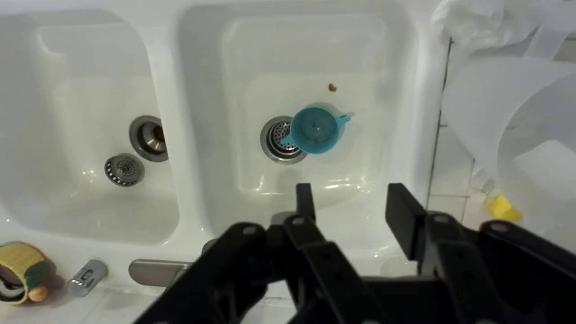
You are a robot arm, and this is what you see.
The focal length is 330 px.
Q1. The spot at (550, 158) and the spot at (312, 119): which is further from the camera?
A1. the spot at (312, 119)

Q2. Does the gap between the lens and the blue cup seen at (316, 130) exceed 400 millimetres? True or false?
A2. true

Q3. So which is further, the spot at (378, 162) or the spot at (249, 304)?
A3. the spot at (378, 162)

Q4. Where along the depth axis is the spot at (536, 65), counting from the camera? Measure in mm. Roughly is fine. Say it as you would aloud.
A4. two hundred ninety-one millimetres

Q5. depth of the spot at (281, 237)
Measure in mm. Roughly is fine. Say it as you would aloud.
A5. one hundred twenty-three millimetres

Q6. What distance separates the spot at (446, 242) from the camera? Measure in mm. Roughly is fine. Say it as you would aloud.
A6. one hundred four millimetres

